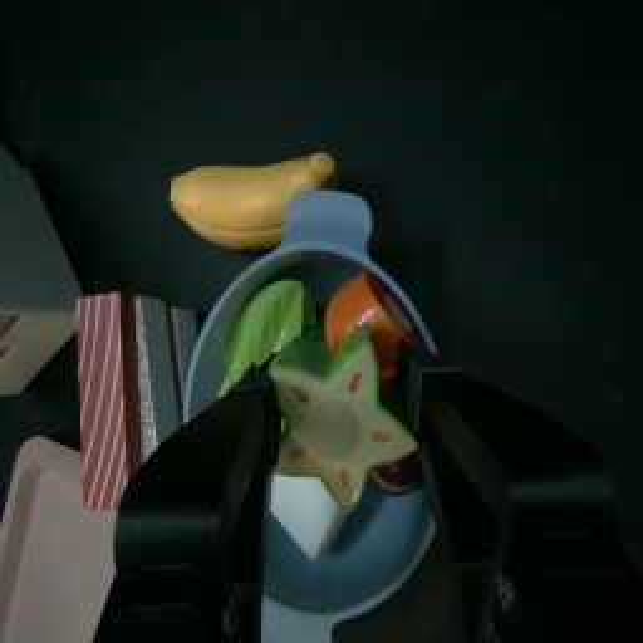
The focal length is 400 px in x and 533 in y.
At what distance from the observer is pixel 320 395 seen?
0.116m

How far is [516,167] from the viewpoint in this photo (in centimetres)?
19.1

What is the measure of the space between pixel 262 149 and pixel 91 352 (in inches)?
4.81

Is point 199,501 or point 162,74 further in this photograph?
point 162,74

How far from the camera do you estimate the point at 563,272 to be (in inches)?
7.18

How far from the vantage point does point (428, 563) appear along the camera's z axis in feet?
0.635

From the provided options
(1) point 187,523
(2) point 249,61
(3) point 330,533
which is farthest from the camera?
(2) point 249,61

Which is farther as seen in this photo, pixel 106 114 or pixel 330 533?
pixel 106 114

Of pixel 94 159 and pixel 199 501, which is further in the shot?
pixel 94 159

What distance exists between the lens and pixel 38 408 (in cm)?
26.9

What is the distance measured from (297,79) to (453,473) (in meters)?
0.184

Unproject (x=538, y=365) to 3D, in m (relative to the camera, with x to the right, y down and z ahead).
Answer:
(0.101, 0.016, 0.184)

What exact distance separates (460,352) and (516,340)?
0.084 feet

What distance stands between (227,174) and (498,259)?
140 mm

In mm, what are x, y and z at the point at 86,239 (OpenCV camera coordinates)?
(-161, -40, 265)

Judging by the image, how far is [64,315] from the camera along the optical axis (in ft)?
0.780

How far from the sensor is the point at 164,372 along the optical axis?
19.8 cm

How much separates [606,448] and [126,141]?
11.84 inches

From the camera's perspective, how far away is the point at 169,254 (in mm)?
245

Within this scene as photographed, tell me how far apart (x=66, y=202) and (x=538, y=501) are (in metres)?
0.309

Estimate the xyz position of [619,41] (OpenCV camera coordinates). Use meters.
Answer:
(0.136, -0.096, 0.180)

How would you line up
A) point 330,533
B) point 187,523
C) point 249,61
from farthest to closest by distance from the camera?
point 249,61
point 330,533
point 187,523

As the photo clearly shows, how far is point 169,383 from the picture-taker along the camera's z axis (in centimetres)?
20.1
